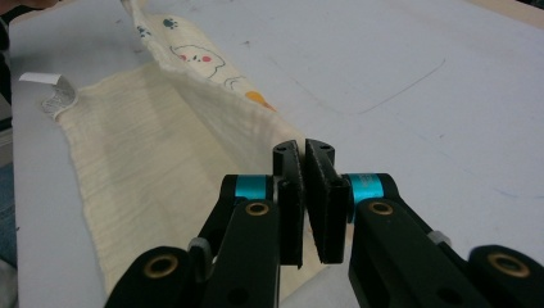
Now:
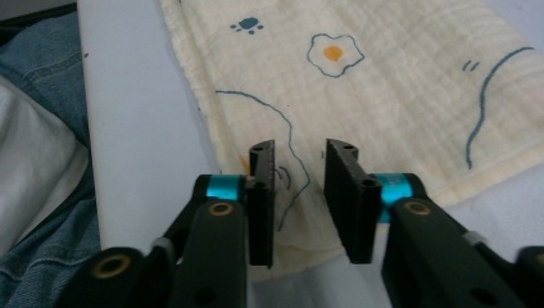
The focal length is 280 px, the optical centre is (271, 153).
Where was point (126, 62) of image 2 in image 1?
[47, 234]
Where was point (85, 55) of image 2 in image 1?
[15, 232]
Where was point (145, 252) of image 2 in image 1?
on the gripper
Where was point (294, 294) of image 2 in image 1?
out of view
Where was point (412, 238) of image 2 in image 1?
on the gripper
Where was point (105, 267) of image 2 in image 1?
on the gripper
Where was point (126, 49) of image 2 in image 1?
[48, 223]
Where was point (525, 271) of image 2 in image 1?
on the gripper
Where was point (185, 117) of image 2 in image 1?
[88, 278]
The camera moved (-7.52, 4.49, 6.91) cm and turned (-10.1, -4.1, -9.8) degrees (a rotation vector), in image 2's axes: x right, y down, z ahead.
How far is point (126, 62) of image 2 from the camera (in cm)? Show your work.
Same point in image 1: (47, 234)
Lens distortion: small
Without the rotation = (47, 234) rotated by (10.1, 4.1, 9.8) degrees = (77, 146)
Shift in y = 146 - 62 = 84 px
Pixels from centre = 146 - 153 = -7 px
Depth = (focal length * move down - pixels from centre * move ahead) / shift = (280 * 4.49 - (-7) * 6.91) / 84 = (1257.2 - (-48.37)) / 84 = 1305.57 / 84 = 15.5 cm
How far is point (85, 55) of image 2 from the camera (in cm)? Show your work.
Same point in image 1: (15, 232)
Lens distortion: small
Without the rotation = (15, 232) rotated by (10.1, 4.1, 9.8) degrees = (49, 139)
Shift in y = 139 - 55 = 84 px
Pixels from centre = 139 - 153 = -14 px
Depth = (focal length * move down - pixels from centre * move ahead) / shift = (280 * 4.49 - (-14) * 6.91) / 84 = (1257.2 - (-96.74)) / 84 = 1353.94 / 84 = 16.1 cm
